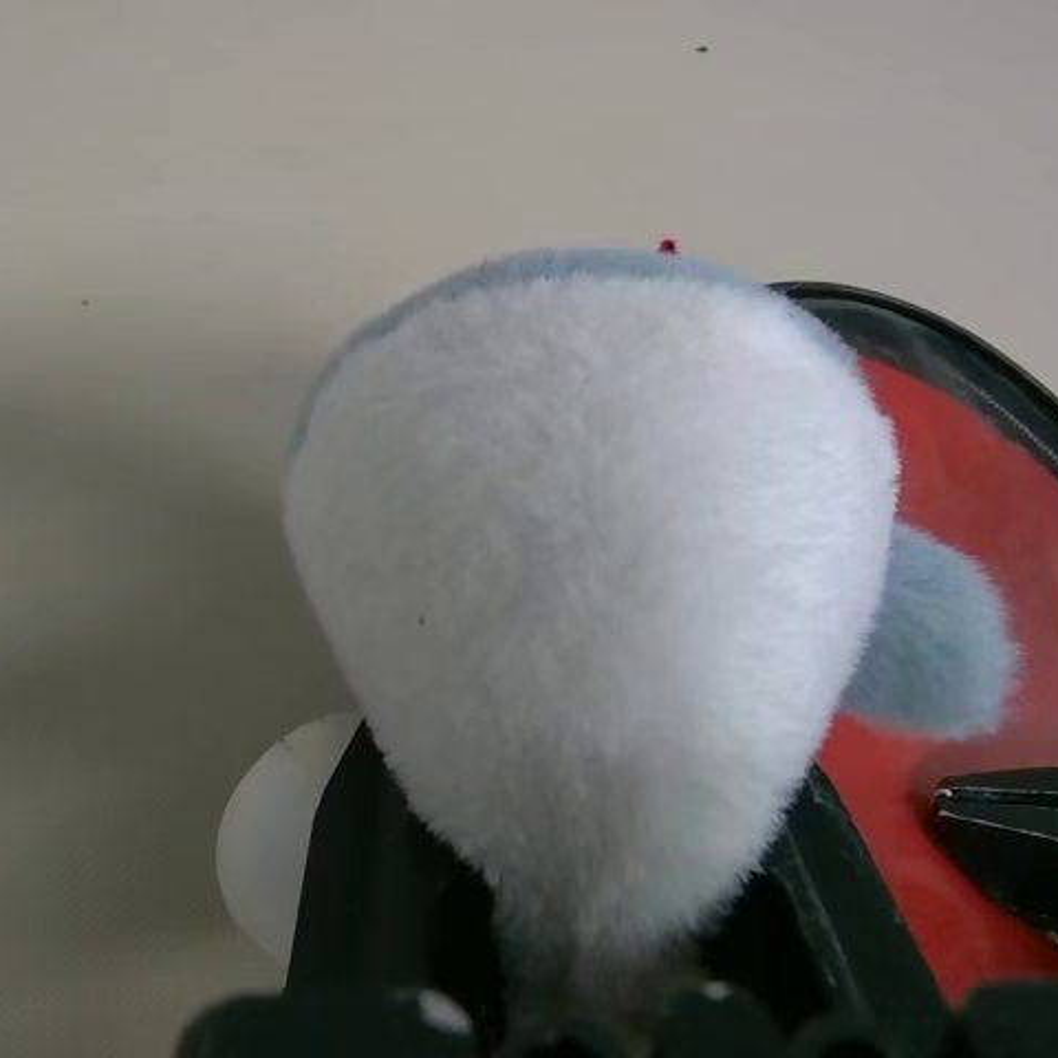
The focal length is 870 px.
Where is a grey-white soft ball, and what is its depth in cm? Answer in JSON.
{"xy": [594, 642], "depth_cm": 5.7}
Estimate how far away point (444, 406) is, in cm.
6.1
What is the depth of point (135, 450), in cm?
16.3
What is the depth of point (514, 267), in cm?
6.6
